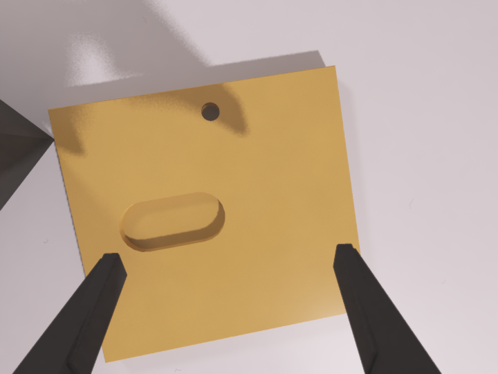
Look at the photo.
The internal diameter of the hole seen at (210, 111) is 1.0 cm.
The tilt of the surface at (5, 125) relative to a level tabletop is 90 deg.
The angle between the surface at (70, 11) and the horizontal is 0 deg.
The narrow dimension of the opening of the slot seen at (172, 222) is 2.8 cm.
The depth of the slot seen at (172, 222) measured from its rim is 0.6 cm.
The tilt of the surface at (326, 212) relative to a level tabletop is 0 deg.
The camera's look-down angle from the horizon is 83 deg.
